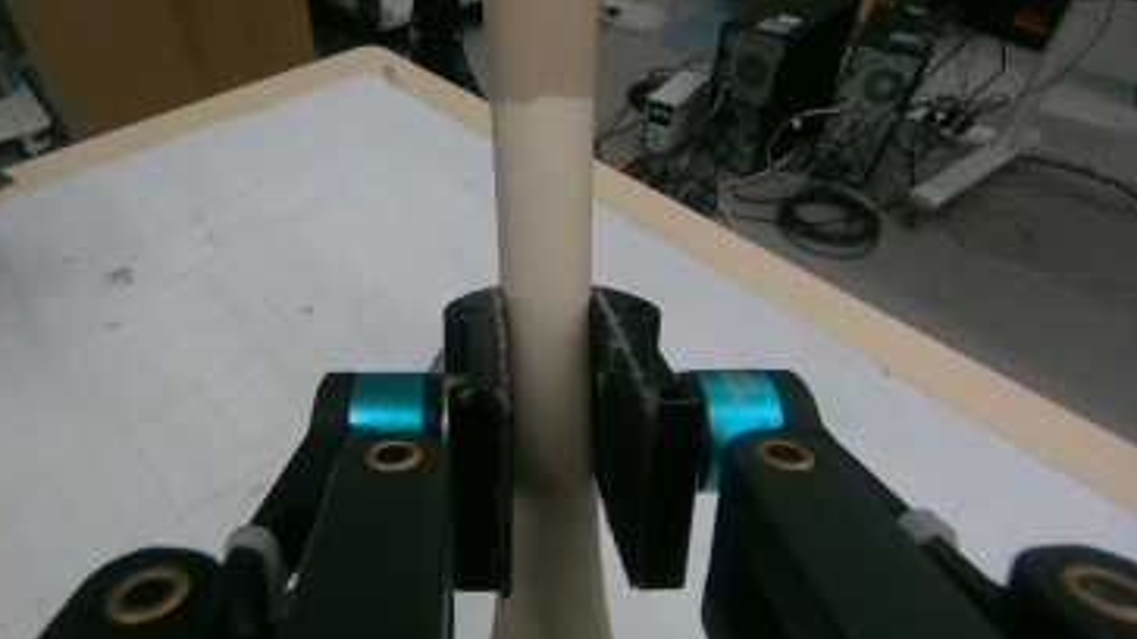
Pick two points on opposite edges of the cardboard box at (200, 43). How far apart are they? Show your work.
Real size ≈ 72.8 cm
Opposite edges: (26, 43), (311, 43)
Apparent size = 311 - 26 = 285 px
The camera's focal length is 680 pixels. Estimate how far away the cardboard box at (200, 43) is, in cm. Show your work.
Distance = focal length · real size / apparent size = 680 · 72.8 / 285 = 173.7 cm
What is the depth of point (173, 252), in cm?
53.3
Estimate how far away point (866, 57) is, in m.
1.499
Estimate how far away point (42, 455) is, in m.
0.397
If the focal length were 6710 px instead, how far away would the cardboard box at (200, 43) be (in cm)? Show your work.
Distance = focal length · real size / apparent size = 6710 · 72.8 / 285 = 1714.0 cm
